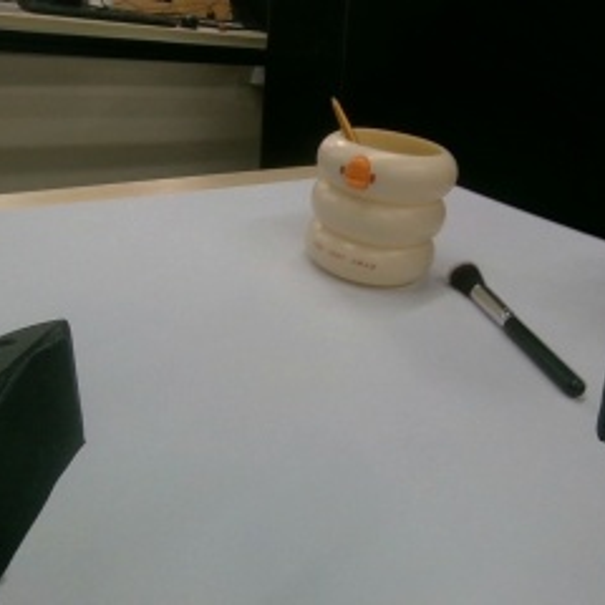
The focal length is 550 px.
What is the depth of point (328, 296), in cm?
38.8
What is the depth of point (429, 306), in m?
0.40
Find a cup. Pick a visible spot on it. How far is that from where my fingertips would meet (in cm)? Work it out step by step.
Where the fingertips would meet: pixel (331, 339), depth ≈ 11.4 cm
Cup: pixel (386, 172), depth ≈ 36.3 cm
Ahead = object depth - fingertip depth = 36.3 - 11.4 = 24.9 cm
Right of the fingertips ≈ 5.8 cm
Down from the fingertips ≈ -9.4 cm
Straight-line distance = √(ahead² + right² + down²) = √(24.9² + 5.8² + (-9.4)²) = 27.2 cm
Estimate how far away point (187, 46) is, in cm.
127.2
